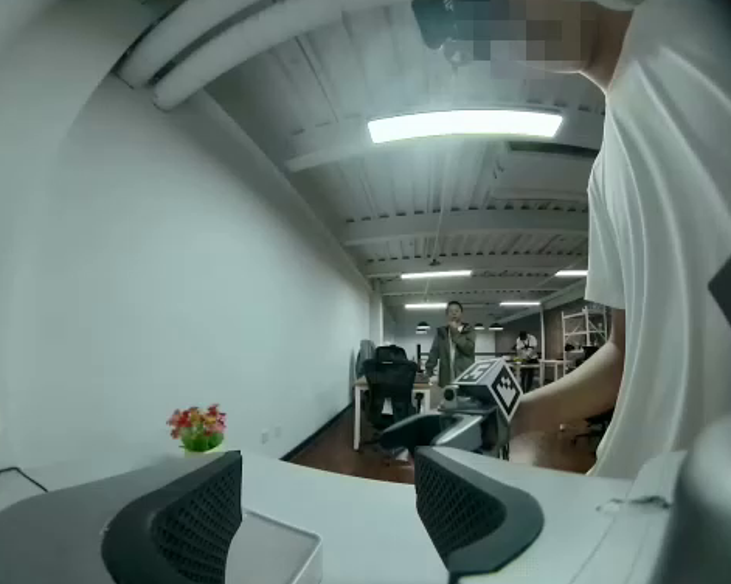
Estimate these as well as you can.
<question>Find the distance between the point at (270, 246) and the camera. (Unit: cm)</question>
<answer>roughly 182.6 centimeters</answer>
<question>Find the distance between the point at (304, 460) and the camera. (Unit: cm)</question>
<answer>roughly 181.1 centimeters</answer>
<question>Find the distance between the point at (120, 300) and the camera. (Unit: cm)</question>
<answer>roughly 65.2 centimeters</answer>
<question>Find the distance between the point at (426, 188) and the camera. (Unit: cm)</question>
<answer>roughly 281.8 centimeters</answer>
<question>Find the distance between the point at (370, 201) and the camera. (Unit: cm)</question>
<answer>roughly 305.6 centimeters</answer>
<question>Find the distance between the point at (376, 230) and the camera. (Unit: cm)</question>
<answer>roughly 341.3 centimeters</answer>
